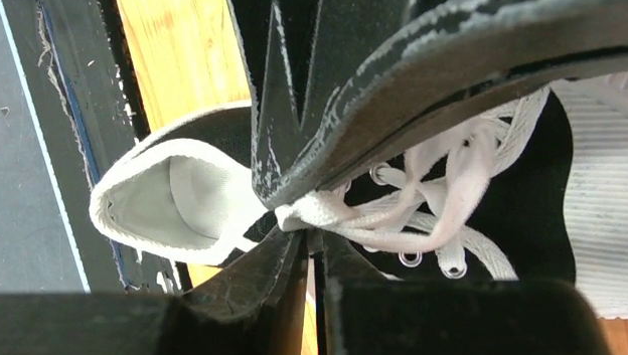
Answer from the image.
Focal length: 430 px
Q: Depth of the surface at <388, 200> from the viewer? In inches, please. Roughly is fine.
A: Roughly 6 inches from the viewpoint.
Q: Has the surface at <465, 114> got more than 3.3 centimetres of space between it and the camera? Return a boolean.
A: true
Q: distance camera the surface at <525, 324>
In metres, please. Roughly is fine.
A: It's 0.03 metres away.
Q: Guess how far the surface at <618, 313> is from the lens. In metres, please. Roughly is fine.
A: Roughly 0.13 metres from the viewpoint.
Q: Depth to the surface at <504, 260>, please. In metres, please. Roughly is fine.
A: Its depth is about 0.14 metres.
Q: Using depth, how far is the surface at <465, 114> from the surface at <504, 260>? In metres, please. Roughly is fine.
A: Roughly 0.08 metres.
